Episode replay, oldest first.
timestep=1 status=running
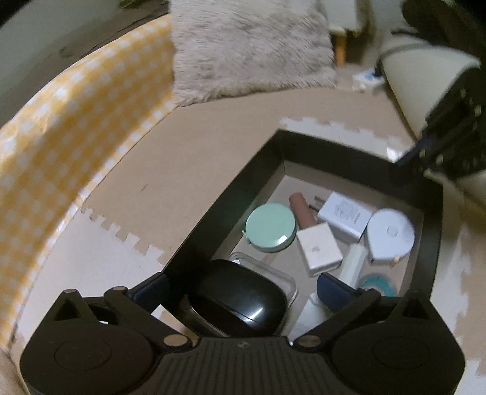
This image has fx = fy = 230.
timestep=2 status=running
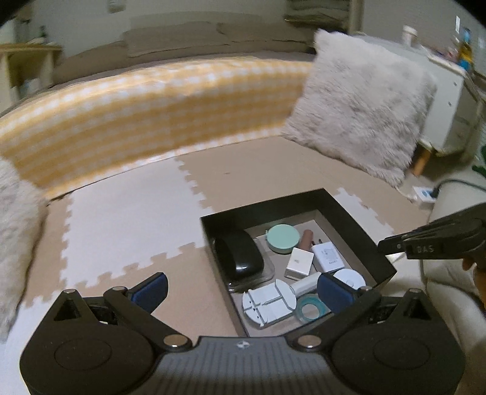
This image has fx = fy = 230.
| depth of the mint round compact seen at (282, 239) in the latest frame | 33.0 centimetres |
